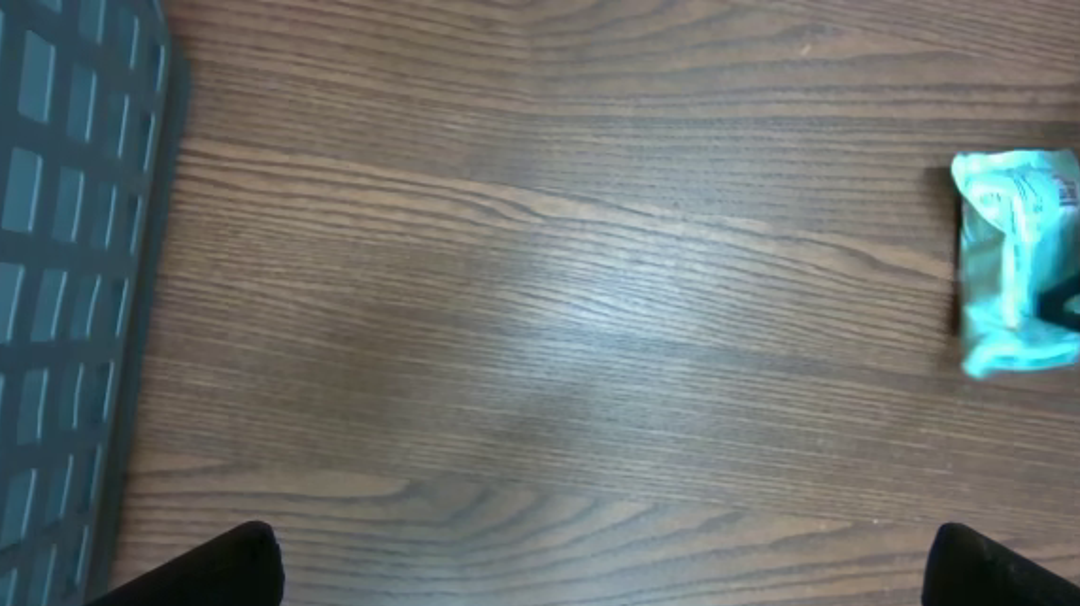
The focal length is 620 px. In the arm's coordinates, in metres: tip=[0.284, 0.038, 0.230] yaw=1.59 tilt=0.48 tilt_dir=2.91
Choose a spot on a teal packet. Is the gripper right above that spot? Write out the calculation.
Teal packet: pixel (1020, 187)
Where the gripper would land: (534, 406)
Gap right in the image ~ 0.262 m
Gap up in the image ~ 0.122 m
Image right, in the arm's axes = (cos(yaw), sin(yaw)) = (cos(1.59), sin(1.59)) = (-0.019, 1.000)
Image up, in the arm's axes = (-sin(yaw), cos(yaw)) = (-1.000, -0.019)
Move = gap right * image right + gap up * image up = 0.262 * (-0.019, 1.000) + 0.122 * (-1.000, -0.019) = (-0.127, 0.260) m
Goal = tip + move = (0.284, 0.038) + (-0.127, 0.260) = (0.157, 0.298) m
Length of the move = sqrt((-0.127)**2 + 0.260**2) = 0.289 m
Lined up (within 0.02 m)? 0.289 >= 0.02, so no
